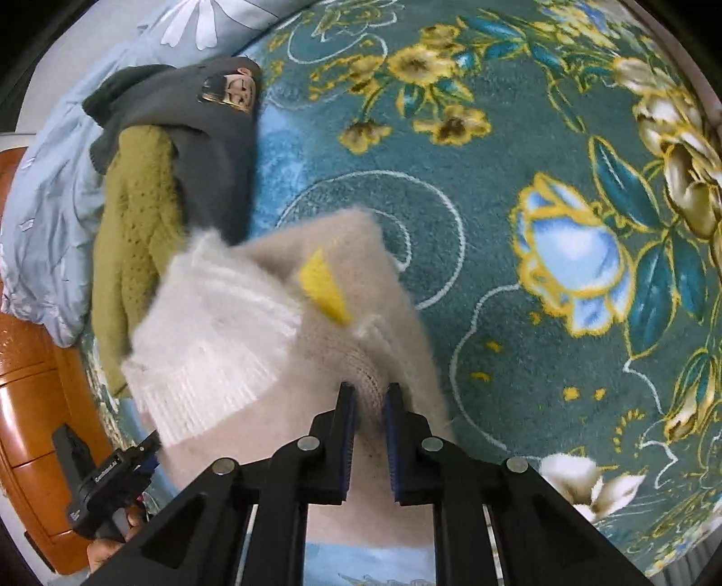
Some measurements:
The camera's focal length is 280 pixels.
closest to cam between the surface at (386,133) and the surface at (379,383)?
the surface at (379,383)
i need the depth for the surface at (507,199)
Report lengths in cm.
12.5 centimeters
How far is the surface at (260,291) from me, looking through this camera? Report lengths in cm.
12.9 centimeters
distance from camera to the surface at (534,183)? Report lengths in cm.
11.7 centimeters
